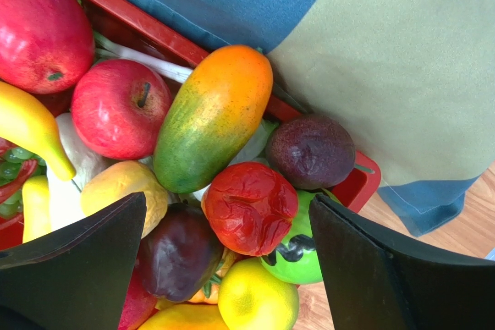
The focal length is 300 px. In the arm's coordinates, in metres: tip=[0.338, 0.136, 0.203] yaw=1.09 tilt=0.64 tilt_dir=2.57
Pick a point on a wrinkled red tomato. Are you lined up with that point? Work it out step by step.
Wrinkled red tomato: pixel (250, 206)
Spot straight below the gripper: (221, 175)
Gap right in the image ≈ 0.017 m
Gap up in the image ≈ -0.017 m
Image right, in the arm's axes = (cos(yaw), sin(yaw)) = (cos(1.09), sin(1.09)) = (0.462, 0.887)
Image up, in the arm's axes = (-sin(yaw), cos(yaw)) = (-0.887, 0.462)
Move = gap right × image right + gap up × image up = 0.017 × (0.462, 0.887) + (-0.017) × (-0.887, 0.462) = (0.023, 0.007) m
Goal = tip + move = (0.338, 0.136) + (0.023, 0.007) = (0.361, 0.143) m
Length of the move = √(0.023² + 0.007²) = 0.024 m
Lined up (within 0.02 m)? 0.024 ≥ 0.02, so no
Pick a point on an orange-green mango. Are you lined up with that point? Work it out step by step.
Orange-green mango: pixel (216, 117)
Spot straight below the gripper: (221, 175)
Gap right in the image ≈ -0.003 m
Gap up in the image ≈ 0.037 m
Image right, in the arm's axes = (cos(yaw), sin(yaw)) = (cos(1.09), sin(1.09)) = (0.462, 0.887)
Image up, in the arm's axes = (-sin(yaw), cos(yaw)) = (-0.887, 0.462)
Move = gap right × image right + gap up × image up = -0.003 × (0.462, 0.887) + 0.037 × (-0.887, 0.462) = (-0.034, 0.014) m
Goal = tip + move = (0.338, 0.136) + (-0.034, 0.014) = (0.304, 0.150) m
Length of the move = √((-0.034)² + 0.014²) = 0.037 m
Lined up (within 0.02 m)? 0.037 ≥ 0.02, so no
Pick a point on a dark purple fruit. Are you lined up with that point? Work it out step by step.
Dark purple fruit: pixel (178, 250)
Spot straight below the gripper: (221, 175)
Gap right in the image ≈ -0.035 m
Gap up in the image ≈ -0.074 m
Image right, in the arm's axes = (cos(yaw), sin(yaw)) = (cos(1.09), sin(1.09)) = (0.462, 0.887)
Image up, in the arm's axes = (-sin(yaw), cos(yaw)) = (-0.887, 0.462)
Move = gap right × image right + gap up × image up = -0.035 × (0.462, 0.887) + (-0.074) × (-0.887, 0.462) = (0.049, -0.065) m
Goal = tip + move = (0.338, 0.136) + (0.049, -0.065) = (0.387, 0.071) m
Length of the move = √(0.049² + (-0.065)²) = 0.081 m
Lined up (within 0.02 m)? 0.081 ≥ 0.02, so no
